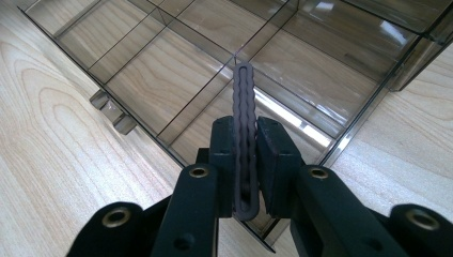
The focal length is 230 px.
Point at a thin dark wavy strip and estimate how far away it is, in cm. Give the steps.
Location: (245, 107)
Edges: (243, 62), (247, 220)
Span in the image = sqrt((247 - 243)**2 + (220 - 62)**2) = 158 px
True span ~ 7.4 cm
Depth = focal length * true span / span in the image = 230 * 7.4 / 158 = 10.8 cm
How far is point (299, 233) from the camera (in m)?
0.070
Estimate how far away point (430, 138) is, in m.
0.124
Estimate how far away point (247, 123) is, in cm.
10.1
